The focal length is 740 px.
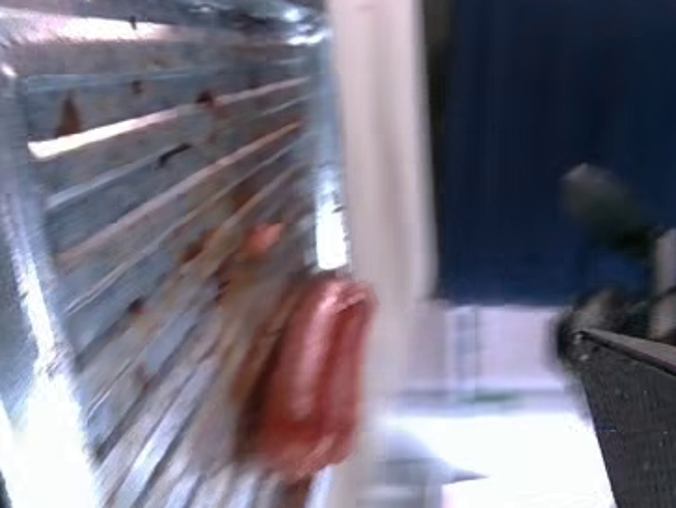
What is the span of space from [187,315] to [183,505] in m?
0.035

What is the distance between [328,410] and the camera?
0.180 m

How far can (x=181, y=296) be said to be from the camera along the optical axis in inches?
5.19

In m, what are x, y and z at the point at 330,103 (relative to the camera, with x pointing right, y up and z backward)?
(-0.003, 0.051, -0.254)

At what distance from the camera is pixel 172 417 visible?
129 millimetres

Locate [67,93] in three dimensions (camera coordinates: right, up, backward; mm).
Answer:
(-34, 20, -91)

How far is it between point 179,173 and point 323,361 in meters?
0.073

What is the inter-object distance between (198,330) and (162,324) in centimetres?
1.9

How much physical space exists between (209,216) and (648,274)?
0.275 metres

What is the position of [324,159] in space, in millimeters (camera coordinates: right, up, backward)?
(-5, 31, -247)

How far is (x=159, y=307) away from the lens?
122 mm

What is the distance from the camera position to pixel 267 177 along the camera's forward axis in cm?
18.9

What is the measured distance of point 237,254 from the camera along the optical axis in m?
0.164

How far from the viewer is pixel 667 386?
3.18 inches

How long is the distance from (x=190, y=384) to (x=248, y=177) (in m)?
0.056

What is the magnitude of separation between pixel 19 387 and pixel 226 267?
0.315 ft

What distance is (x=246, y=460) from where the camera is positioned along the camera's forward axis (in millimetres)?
172

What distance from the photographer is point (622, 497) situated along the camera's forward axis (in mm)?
91
